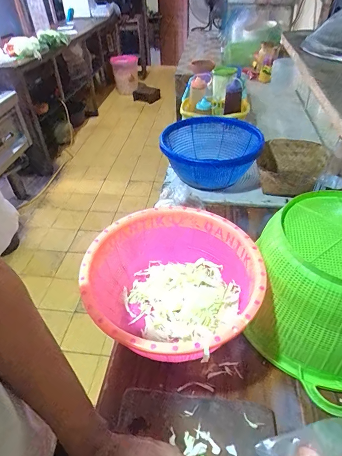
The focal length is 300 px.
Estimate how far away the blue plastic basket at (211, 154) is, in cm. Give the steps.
Edge pixels: (159, 145), (263, 145)
True size ≈ 33.2 cm
Size in the image = 263 - 159 = 104 px
Depth = focal length · true size / size in the image = 300 · 33.2 / 104 = 95.8 cm
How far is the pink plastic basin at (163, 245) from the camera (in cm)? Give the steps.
Edge pixels: (78, 283), (266, 283)
True size ≈ 36.4 cm
Size in the image = 266 - 78 = 188 px
Depth = focal length · true size / size in the image = 300 · 36.4 / 188 = 58.1 cm
